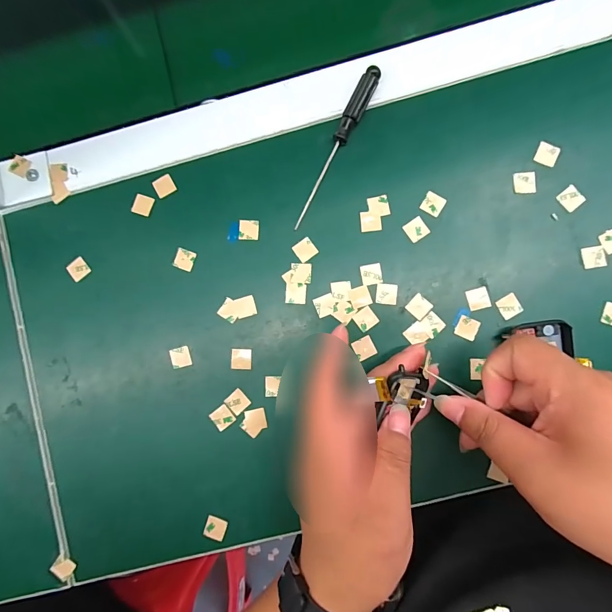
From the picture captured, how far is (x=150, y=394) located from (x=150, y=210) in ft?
0.478

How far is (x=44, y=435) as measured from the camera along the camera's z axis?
28.8 centimetres

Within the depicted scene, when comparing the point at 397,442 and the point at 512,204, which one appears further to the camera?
the point at 512,204

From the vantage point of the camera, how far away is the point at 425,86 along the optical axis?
0.911 ft

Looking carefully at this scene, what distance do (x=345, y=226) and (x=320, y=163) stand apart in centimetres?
5.3

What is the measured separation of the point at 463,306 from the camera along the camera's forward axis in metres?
0.271

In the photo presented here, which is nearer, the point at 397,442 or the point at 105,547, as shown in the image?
the point at 397,442

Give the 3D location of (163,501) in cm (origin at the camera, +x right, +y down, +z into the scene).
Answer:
(-11.0, 15.1, 28.1)

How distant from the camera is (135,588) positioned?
2.140 ft

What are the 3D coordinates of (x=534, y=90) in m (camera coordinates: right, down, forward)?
(0.172, -0.162, 0.275)

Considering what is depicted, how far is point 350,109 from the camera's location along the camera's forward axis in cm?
27.4

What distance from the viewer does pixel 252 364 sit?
0.280 m

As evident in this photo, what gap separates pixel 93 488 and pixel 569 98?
1.544ft

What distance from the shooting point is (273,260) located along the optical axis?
0.932 feet

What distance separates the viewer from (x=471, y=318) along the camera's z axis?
10.63 inches

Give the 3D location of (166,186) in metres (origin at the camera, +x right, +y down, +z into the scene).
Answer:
(-0.111, -0.096, 0.293)

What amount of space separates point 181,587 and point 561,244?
2.659 ft

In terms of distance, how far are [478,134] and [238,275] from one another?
21.2 centimetres

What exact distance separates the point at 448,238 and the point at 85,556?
369 millimetres

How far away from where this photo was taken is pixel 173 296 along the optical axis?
0.288 metres

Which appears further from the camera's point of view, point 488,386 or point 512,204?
point 512,204
